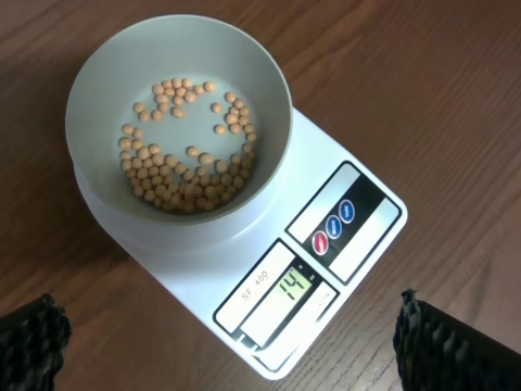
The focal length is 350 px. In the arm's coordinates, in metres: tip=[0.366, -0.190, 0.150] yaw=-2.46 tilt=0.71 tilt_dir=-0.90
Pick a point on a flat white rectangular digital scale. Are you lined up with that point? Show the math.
Flat white rectangular digital scale: at (198, 270)
Where the gripper would land if lowered straight down: (228, 301)
Offset right in the image ≈ -0.020 m
Offset up in the image ≈ 0.019 m
Image right, in the arm's axes = (cos(yaw), sin(yaw)) = (cos(-2.46), sin(-2.46)) = (-0.777, -0.630)
Image up, in the arm's axes = (-sin(yaw), cos(yaw)) = (0.630, -0.777)
Move = offset right × image right + offset up × image up = -0.020 × (-0.777, -0.630) + 0.019 × (0.630, -0.777) = (0.028, -0.002) m
Target = tip + move = (0.366, -0.190) + (0.028, -0.002) = (0.394, -0.192) m
Distance to move = √(0.028² + (-0.002)²) = 0.028 m
Lined up (within 0.02 m)? 0.028 ≥ 0.02, so no
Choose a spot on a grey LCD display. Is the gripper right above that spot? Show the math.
Grey LCD display: at (290, 285)
Where the gripper would land if lowered straight down: (228, 301)
Offset right in the image ≈ 0.041 m
Offset up in the image ≈ 0.011 m
Image right, in the arm's axes = (cos(yaw), sin(yaw)) = (cos(-2.46), sin(-2.46)) = (-0.777, -0.630)
Image up, in the arm's axes = (-sin(yaw), cos(yaw)) = (0.630, -0.777)
Move = offset right × image right + offset up × image up = 0.041 × (-0.777, -0.630) + 0.011 × (0.630, -0.777) = (-0.025, -0.034) m
Target = tip + move = (0.366, -0.190) + (-0.025, -0.034) = (0.341, -0.224) m
Distance to move = √((-0.025)² + (-0.034)²) = 0.042 m
Lined up (within 0.02 m)? 0.042 ≥ 0.02, so no
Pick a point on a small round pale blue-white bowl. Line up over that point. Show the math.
Small round pale blue-white bowl: at (100, 75)
Where the gripper would land if lowered straight down: (228, 301)
Offset right in the image ≈ -0.074 m
Offset up in the image ≈ 0.125 m
Image right, in the arm's axes = (cos(yaw), sin(yaw)) = (cos(-2.46), sin(-2.46)) = (-0.777, -0.630)
Image up, in the arm's axes = (-sin(yaw), cos(yaw)) = (0.630, -0.777)
Move = offset right × image right + offset up × image up = -0.074 × (-0.777, -0.630) + 0.125 × (0.630, -0.777) = (0.136, -0.051) m
Target = tip + move = (0.366, -0.190) + (0.136, -0.051) = (0.502, -0.241) m
Distance to move = √(0.136² + (-0.051)²) = 0.145 m
Lined up to begin with (within 0.02 m)? 0.145 ≥ 0.02, so no
